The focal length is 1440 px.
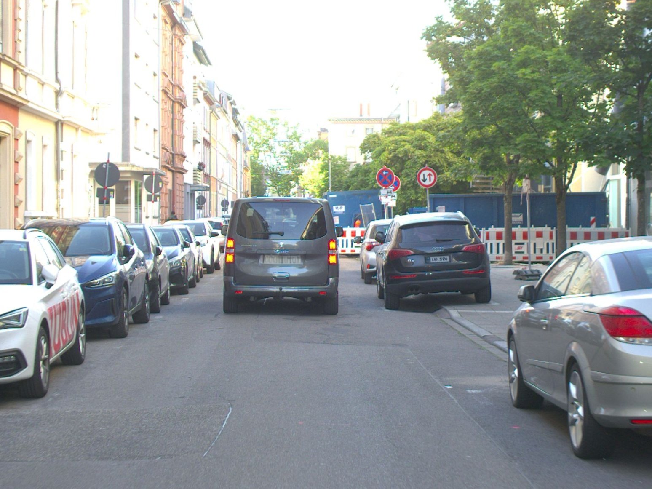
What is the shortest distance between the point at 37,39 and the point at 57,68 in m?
3.48

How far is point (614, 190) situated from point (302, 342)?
26729 mm

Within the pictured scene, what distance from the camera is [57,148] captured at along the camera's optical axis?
39.3 metres

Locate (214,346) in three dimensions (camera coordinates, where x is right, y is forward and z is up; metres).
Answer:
(-1.32, 17.07, -1.19)

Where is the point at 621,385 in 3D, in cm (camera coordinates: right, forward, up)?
(176, 863, -83)

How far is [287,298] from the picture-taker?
2224 cm

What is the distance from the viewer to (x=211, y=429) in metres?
10.4

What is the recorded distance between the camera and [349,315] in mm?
23163

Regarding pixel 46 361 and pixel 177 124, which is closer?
pixel 46 361

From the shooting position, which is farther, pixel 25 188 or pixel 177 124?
pixel 177 124

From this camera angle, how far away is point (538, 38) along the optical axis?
106 ft

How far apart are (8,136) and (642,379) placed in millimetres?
25402

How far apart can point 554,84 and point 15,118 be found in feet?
39.9

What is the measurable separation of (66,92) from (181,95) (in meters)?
36.5

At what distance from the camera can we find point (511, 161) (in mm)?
34671

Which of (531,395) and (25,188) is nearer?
(531,395)

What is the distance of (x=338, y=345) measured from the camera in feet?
57.5

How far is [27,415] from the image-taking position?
1144cm

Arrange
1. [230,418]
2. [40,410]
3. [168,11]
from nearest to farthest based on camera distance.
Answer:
[230,418]
[40,410]
[168,11]

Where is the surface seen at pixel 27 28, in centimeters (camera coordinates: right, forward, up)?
(-711, 3430, 513)

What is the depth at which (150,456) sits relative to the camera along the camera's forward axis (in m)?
9.22

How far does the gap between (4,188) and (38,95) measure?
4539mm

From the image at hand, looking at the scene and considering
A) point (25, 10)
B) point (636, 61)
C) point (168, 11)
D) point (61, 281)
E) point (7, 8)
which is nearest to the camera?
point (61, 281)
